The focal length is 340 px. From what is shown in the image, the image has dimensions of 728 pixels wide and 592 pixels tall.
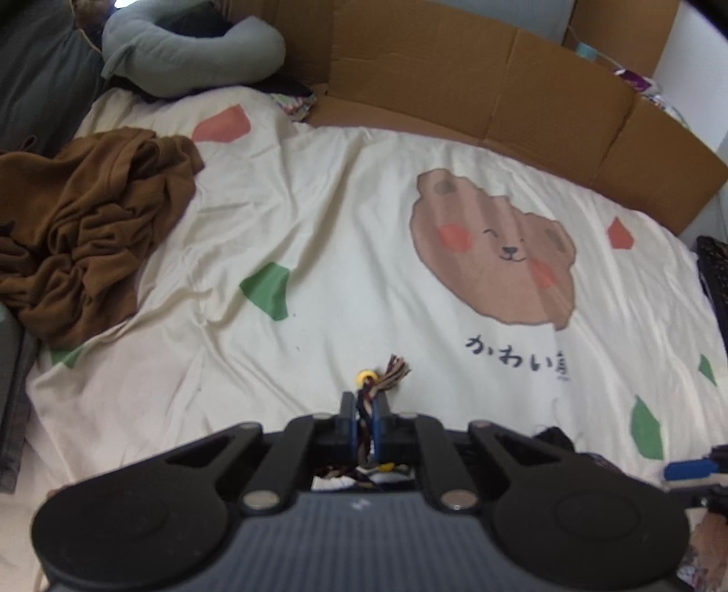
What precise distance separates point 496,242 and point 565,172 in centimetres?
31.7

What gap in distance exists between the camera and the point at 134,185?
234 mm

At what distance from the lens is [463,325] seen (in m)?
0.267

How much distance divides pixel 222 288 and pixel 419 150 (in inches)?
11.82

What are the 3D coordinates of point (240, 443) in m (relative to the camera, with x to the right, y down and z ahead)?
(-0.032, 0.032, 0.081)

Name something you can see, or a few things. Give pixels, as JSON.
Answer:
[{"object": "braided cord", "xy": [380, 385]}]

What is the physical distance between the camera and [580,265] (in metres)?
0.326

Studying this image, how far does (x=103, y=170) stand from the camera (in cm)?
21.4

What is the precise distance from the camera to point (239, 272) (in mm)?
262

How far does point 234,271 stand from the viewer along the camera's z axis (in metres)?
0.262

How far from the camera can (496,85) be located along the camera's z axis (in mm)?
399

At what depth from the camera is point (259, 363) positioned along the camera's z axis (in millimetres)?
234

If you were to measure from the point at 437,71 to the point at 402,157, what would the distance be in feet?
0.727

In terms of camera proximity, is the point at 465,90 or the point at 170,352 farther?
the point at 465,90

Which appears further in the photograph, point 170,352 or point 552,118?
point 552,118

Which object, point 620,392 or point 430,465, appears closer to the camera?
point 430,465

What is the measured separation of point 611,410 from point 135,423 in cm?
40.4

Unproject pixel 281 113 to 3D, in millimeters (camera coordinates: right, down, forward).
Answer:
(-102, -269, 361)
